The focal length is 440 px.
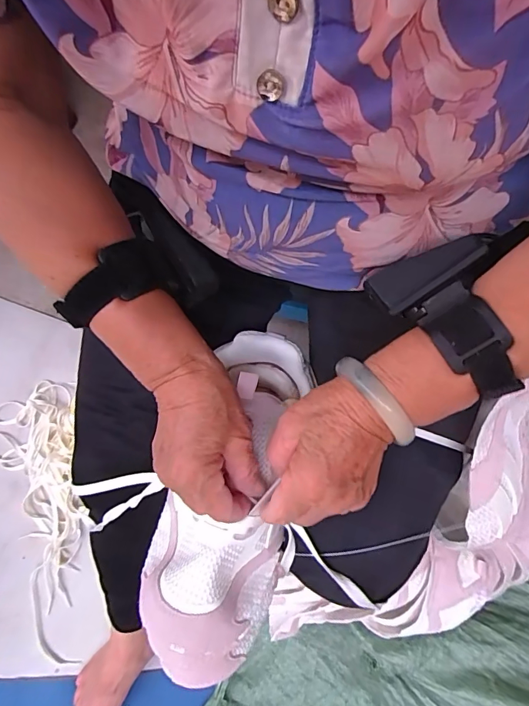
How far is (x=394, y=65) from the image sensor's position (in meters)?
0.18

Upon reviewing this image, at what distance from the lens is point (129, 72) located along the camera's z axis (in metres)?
0.22

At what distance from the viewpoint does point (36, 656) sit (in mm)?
629

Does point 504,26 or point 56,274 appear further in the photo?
point 56,274

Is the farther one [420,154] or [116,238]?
[116,238]

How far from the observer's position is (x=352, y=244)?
0.29 metres

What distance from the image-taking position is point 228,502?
285 mm

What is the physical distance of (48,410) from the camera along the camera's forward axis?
0.70 m

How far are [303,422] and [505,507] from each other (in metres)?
0.17

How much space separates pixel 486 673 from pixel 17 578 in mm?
659

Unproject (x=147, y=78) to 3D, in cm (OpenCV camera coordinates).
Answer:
(-5.8, -13.5, 21.5)

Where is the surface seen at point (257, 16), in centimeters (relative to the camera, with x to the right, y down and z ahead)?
(-0.3, -13.9, 18.0)

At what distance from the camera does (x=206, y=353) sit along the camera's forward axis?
294mm

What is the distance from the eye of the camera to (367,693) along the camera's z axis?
57.1cm

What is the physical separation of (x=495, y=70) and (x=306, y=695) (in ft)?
2.29

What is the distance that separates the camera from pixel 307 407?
0.28m

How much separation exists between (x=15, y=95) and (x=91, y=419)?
0.25 meters

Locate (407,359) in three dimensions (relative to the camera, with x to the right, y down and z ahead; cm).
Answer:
(8.4, 0.4, 25.7)

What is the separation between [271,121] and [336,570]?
0.28m

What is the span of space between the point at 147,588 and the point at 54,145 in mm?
303

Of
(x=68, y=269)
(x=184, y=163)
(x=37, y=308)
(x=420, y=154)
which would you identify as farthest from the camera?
(x=37, y=308)

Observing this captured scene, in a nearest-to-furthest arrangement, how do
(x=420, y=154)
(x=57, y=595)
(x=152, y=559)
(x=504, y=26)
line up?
(x=504, y=26)
(x=420, y=154)
(x=152, y=559)
(x=57, y=595)

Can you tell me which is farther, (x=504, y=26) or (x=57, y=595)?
(x=57, y=595)
